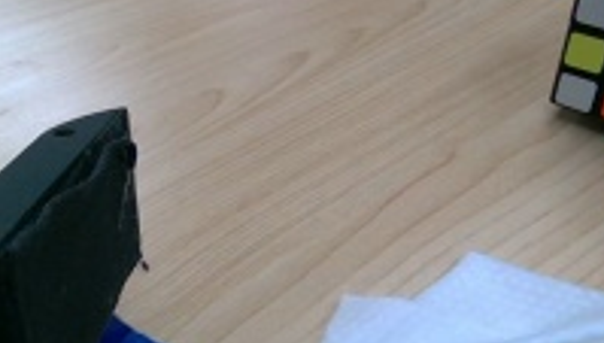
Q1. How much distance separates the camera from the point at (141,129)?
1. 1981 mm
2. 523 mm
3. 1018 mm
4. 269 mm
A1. 4

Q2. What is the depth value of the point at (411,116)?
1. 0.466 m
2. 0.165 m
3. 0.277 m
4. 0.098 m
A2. 3

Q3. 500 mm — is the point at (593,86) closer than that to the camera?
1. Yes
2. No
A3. 1

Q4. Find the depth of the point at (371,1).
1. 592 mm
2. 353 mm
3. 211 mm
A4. 2

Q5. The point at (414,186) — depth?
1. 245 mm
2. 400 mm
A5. 1

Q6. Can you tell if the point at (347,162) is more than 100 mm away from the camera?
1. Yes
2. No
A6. 1

